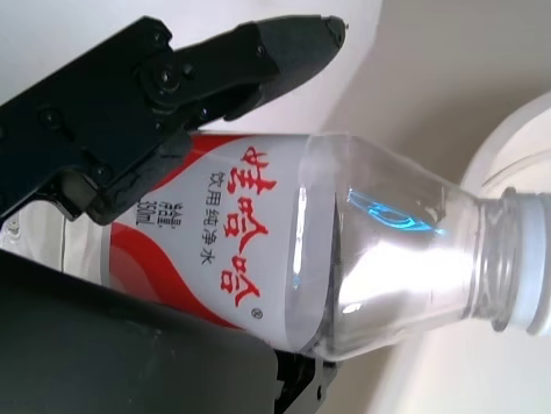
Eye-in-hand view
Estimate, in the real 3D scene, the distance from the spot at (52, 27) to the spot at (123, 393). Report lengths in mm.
208 mm
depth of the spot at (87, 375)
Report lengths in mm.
58 mm
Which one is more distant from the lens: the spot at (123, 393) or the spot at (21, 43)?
the spot at (21, 43)
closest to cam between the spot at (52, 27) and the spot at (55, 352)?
the spot at (55, 352)
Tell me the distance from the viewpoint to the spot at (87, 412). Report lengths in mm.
57 mm
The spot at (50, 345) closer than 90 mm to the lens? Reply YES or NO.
YES
